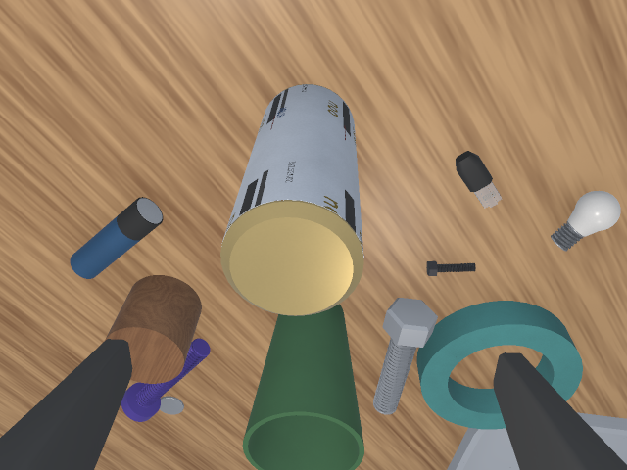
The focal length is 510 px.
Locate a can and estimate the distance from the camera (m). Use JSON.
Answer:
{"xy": [298, 208], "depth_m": 0.173}

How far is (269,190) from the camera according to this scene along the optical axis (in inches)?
7.18

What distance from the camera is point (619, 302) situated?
0.360m

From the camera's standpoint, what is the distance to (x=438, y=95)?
0.283m

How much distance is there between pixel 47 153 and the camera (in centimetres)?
31.2

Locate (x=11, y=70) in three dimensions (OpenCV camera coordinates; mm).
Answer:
(-168, -91, 284)

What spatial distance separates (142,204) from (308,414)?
162mm

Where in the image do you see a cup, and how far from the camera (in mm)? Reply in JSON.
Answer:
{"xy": [308, 388], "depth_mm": 284}

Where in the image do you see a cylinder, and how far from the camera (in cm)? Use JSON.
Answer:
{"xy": [158, 327], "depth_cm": 32.4}

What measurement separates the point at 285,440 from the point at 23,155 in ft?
0.790

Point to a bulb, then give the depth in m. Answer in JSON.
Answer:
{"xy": [588, 218], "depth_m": 0.299}

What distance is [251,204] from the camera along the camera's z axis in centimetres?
18.0

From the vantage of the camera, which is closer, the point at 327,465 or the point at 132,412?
the point at 327,465

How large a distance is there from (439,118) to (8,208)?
0.280 meters

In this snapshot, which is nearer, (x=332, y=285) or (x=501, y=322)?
(x=332, y=285)

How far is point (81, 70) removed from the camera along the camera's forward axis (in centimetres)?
28.2

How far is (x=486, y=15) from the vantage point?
0.849 feet

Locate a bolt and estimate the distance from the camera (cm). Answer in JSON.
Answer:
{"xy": [452, 267], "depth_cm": 34.1}

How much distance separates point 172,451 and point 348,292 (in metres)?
0.376

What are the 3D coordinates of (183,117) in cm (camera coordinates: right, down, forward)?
(-7.5, -6.8, 29.6)

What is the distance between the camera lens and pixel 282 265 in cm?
18.4

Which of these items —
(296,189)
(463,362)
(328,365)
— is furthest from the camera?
(463,362)

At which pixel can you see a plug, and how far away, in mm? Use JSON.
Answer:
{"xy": [477, 178], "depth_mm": 298}
